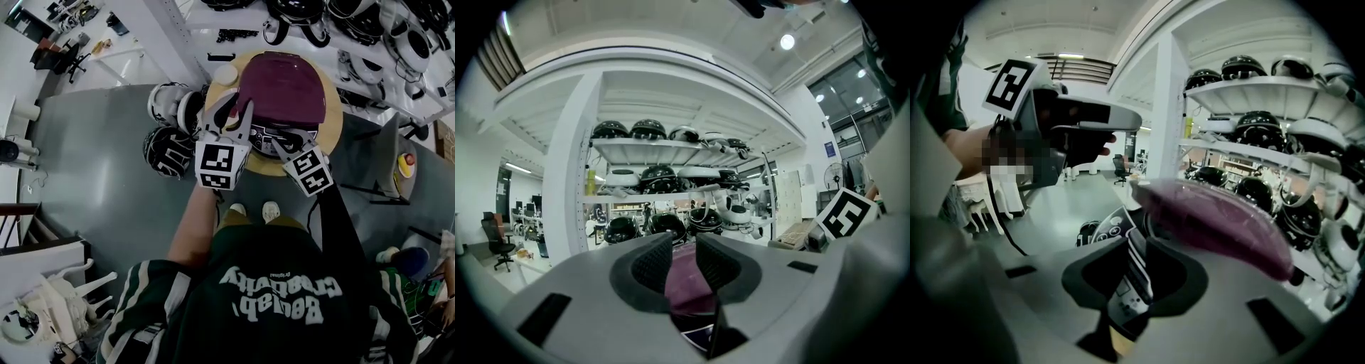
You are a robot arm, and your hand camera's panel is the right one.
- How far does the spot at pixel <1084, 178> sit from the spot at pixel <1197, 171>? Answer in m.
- Approx. 3.5 m
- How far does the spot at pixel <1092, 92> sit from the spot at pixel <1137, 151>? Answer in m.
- Approx. 4.2 m
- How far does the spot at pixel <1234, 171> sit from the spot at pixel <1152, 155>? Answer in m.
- Approx. 4.8 m
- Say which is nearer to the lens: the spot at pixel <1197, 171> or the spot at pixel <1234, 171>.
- The spot at pixel <1197, 171>
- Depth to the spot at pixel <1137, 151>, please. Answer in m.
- Approx. 6.3 m
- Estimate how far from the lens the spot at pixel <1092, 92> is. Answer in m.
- Approx. 2.3 m
